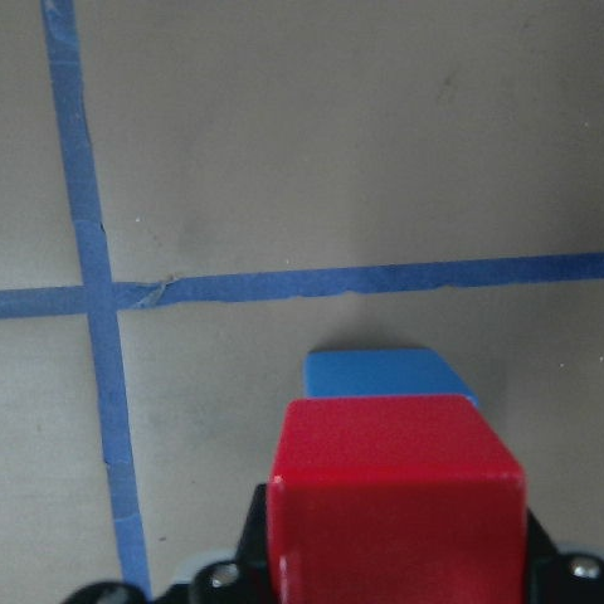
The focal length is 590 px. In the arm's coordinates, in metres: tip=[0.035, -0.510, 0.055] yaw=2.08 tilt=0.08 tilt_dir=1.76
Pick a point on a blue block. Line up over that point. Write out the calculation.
Blue block: pixel (364, 374)
Going straight down, the gripper lands at: (359, 435)
Error right in the image ≈ 0.000 m
Error up in the image ≈ 0.030 m
Image right, in the arm's axes = (cos(yaw), sin(yaw)) = (cos(2.08), sin(2.08)) = (-0.487, 0.873)
Image up, in the arm's axes = (-sin(yaw), cos(yaw)) = (-0.873, -0.487)
Move = error right · image right + error up · image up = 0.000 · (-0.487, 0.873) + 0.030 · (-0.873, -0.487) = (-0.026, -0.015) m
Goal = tip + move = (0.035, -0.510) + (-0.026, -0.015) = (0.009, -0.525) m
Length of the move = √((-0.026)² + (-0.015)²) = 0.030 m
Lined up before the move (within 0.02 m)? 0.030 ≥ 0.02, so no
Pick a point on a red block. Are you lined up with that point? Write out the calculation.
Red block: pixel (397, 491)
Going straight down, the gripper lands at: (359, 435)
Error right in the image ≈ -0.003 m
Error up in the image ≈ 0.027 m (as if seen from straight overhead; perspective puts the point's pixel below the landing spot)
Image right, in the arm's axes = (cos(yaw), sin(yaw)) = (cos(2.08), sin(2.08)) = (-0.487, 0.873)
Image up, in the arm's axes = (-sin(yaw), cos(yaw)) = (-0.873, -0.487)
Move = error right · image right + error up · image up = -0.003 · (-0.487, 0.873) + 0.027 · (-0.873, -0.487) = (-0.022, -0.016) m
Goal = tip + move = (0.035, -0.510) + (-0.022, -0.016) = (0.013, -0.526) m
Length of the move = √((-0.022)² + (-0.016)²) = 0.027 m
Lined up (within 0.02 m)? 0.027 ≥ 0.02, so no
